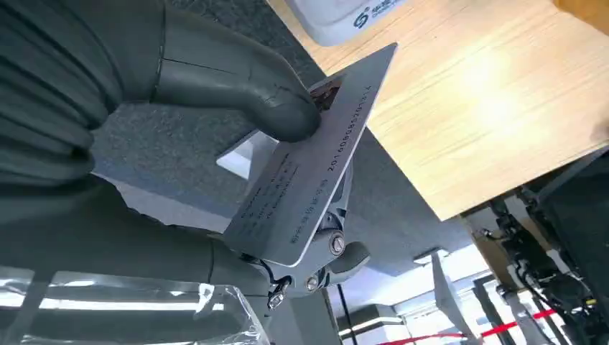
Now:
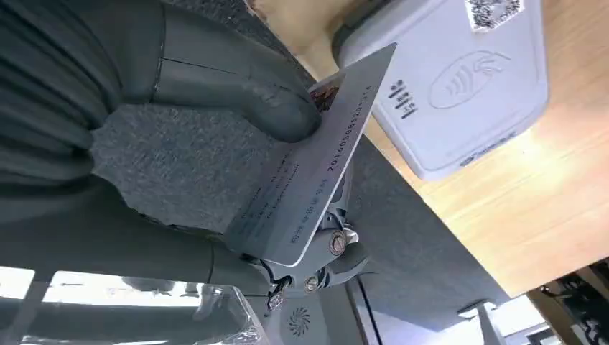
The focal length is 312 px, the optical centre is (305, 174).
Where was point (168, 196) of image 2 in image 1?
[120, 131]
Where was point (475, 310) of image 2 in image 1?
[429, 257]
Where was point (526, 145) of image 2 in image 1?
[438, 28]
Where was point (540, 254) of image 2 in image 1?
[465, 171]
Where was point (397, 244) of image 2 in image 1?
[359, 192]
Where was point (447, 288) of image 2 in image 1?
[404, 236]
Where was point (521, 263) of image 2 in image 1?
[447, 181]
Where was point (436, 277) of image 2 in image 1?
[395, 226]
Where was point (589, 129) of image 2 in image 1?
[503, 16]
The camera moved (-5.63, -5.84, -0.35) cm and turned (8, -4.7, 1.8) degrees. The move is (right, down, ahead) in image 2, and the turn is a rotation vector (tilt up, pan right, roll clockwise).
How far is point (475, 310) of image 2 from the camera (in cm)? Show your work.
Match in image 1: (429, 257)
Lens distortion: small
With the camera's turn undone = (429, 257) rotated by (-8, 4.7, -1.8) degrees = (470, 305)
Shift in x = 470 - 475 = -5 px, too small to triangulate
Estimated depth: about 310.9 cm
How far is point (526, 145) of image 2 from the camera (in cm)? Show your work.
Match in image 1: (438, 28)
Lens distortion: small
With the camera's turn undone = (438, 28) rotated by (-8, 4.7, -1.8) degrees = (457, 69)
Shift in y = 69 - 145 = -76 px
Pixels from centre = 69 - 174 = -105 px
Depth = (focal length * move down - pixels from centre * move ahead) / shift = (312 * (-5.84) - (-105) * (-0.35)) / (-76) = (-1822.08 - 36.75) / (-76) = -1858.83 / (-76) = 24.5 cm
